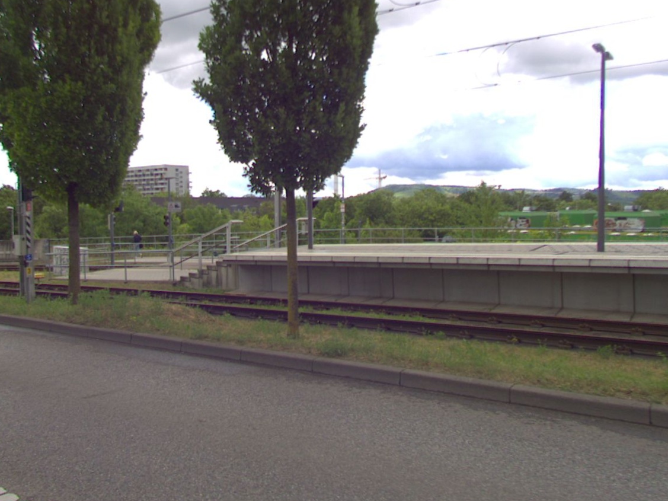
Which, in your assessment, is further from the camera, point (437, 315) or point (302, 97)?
point (437, 315)

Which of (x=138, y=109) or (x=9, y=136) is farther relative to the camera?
(x=138, y=109)

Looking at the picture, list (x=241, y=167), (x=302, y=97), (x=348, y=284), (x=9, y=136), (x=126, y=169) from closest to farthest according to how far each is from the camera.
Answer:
1. (x=302, y=97)
2. (x=241, y=167)
3. (x=9, y=136)
4. (x=126, y=169)
5. (x=348, y=284)

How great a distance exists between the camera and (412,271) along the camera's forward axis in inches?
542

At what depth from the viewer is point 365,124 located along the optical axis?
27.7 ft

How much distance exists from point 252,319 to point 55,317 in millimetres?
4134

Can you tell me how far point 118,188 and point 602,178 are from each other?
10064 millimetres

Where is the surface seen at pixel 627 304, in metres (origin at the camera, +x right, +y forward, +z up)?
(5.33, 11.66, -0.94)

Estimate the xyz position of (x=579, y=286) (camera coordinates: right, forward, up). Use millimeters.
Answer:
(4634, 12020, -650)

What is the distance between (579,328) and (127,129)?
889 cm

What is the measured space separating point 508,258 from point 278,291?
616 cm

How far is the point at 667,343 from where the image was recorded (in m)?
8.76

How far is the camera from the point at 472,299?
13.1 meters

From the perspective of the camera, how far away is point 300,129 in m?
7.56

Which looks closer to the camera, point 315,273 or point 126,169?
point 126,169

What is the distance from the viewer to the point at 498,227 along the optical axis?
25.6 meters

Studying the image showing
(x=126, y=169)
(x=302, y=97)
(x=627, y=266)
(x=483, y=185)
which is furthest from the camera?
(x=483, y=185)

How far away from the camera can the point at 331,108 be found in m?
7.79

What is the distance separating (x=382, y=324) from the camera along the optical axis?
429 inches

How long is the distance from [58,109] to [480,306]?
29.6ft

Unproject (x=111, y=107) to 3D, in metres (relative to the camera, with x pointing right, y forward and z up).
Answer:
(-4.24, 10.75, 2.65)

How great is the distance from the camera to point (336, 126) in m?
7.73

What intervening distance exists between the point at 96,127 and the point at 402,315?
6.81 meters
